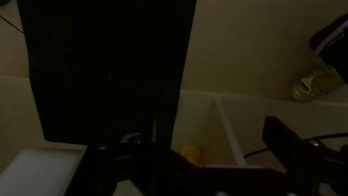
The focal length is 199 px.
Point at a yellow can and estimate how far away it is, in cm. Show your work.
Position in the image: (312, 85)
Edge pixels: (311, 71), (321, 93)
Size in pixels = √((321 − 311)² + (93 − 71)²) = 24 px
Actual size ≈ 6.2 cm
Depth = focal length × actual size / size in pixels = 199 × 6.2 / 24 = 51.4 cm
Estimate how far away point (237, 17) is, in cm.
47.1
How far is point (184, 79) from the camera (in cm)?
55.1
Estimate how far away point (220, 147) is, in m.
0.475
